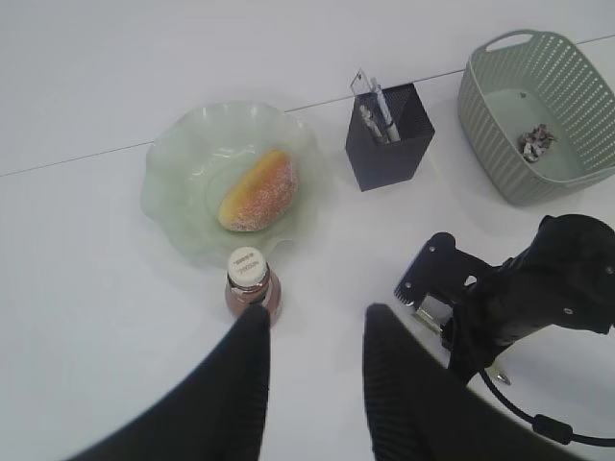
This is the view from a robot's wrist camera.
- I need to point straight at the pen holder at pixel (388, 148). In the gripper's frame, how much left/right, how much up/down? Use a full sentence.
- Move the gripper 3.3 inches to the right and 1.8 inches down.
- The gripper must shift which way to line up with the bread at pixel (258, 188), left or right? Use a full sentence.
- With respect to the fingers, the bread at pixel (258, 188) is located on the left.
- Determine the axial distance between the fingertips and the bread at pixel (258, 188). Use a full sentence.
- Along the gripper's pointing direction, the bread at pixel (258, 188) lies ahead of the fingertips by 16.3 inches.
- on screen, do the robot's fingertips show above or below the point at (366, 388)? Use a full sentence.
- In the image, the robot's fingertips are above the point at (366, 388).
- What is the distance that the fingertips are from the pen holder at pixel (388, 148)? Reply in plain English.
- Straight-line range from the fingertips to the pen holder at pixel (388, 148): 16.7 inches.
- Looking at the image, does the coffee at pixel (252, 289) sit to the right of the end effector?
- No
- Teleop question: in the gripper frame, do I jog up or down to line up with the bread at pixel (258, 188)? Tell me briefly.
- Shift down.
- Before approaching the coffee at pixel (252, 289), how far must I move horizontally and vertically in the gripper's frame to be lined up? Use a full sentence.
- Move the gripper 2.1 inches to the left and 5.2 inches down.
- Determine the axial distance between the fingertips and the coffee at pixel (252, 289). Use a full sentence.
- For the fingertips to be even with the coffee at pixel (252, 289), the arm must advance 10.0 inches.
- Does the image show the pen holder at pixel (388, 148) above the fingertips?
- Yes.
